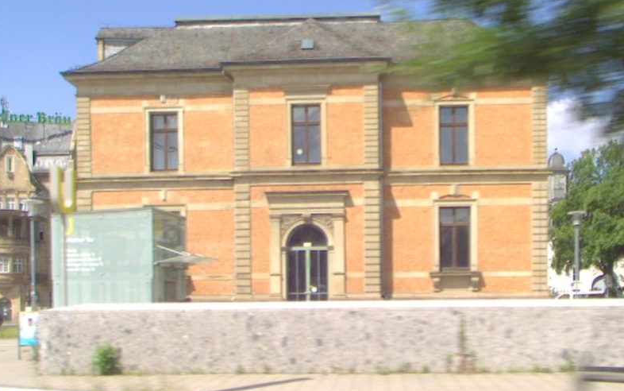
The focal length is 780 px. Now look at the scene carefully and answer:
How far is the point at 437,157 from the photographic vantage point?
33.2m

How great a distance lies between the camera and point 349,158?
32.7 m

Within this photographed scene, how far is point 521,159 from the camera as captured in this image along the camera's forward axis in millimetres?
32834

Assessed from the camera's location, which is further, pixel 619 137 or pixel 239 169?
pixel 239 169

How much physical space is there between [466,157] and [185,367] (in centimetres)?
2535

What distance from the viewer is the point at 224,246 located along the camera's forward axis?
1317 inches

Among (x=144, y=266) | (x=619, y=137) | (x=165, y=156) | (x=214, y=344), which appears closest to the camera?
(x=619, y=137)

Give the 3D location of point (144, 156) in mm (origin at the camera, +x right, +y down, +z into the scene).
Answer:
(-7152, -1539, 34265)

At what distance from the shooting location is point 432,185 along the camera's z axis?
3299 cm

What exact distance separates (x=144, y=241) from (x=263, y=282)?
348 inches

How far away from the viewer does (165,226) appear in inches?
991

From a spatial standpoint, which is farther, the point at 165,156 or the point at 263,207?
the point at 165,156

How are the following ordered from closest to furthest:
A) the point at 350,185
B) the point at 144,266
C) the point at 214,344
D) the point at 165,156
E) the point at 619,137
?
the point at 619,137 < the point at 214,344 < the point at 144,266 < the point at 350,185 < the point at 165,156

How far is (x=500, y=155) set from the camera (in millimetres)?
32954

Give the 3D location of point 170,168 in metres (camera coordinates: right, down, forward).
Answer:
(-6.13, -1.08, 34.51)

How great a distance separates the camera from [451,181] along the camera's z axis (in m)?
32.9

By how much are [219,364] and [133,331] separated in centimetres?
196

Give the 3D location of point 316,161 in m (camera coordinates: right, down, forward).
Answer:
(0.22, -1.53, 39.04)

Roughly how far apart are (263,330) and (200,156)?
19474mm

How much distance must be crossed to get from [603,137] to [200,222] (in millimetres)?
29436

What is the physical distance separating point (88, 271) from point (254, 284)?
357 inches

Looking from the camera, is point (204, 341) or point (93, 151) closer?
point (204, 341)

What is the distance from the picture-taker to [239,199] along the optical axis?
3282 centimetres
